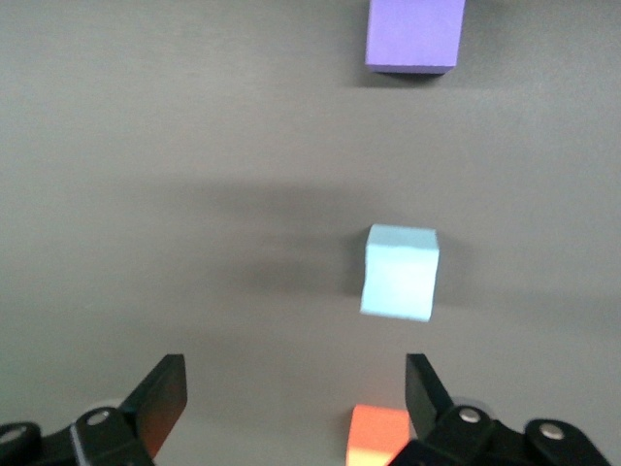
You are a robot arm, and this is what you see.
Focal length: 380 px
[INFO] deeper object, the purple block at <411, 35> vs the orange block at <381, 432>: the orange block
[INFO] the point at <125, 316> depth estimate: 46.4 cm
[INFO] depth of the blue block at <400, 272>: 30.8 cm
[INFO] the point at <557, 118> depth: 30.1 cm
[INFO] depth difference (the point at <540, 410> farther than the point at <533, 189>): 6.1 cm
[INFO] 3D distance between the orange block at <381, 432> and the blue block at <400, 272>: 20.1 cm
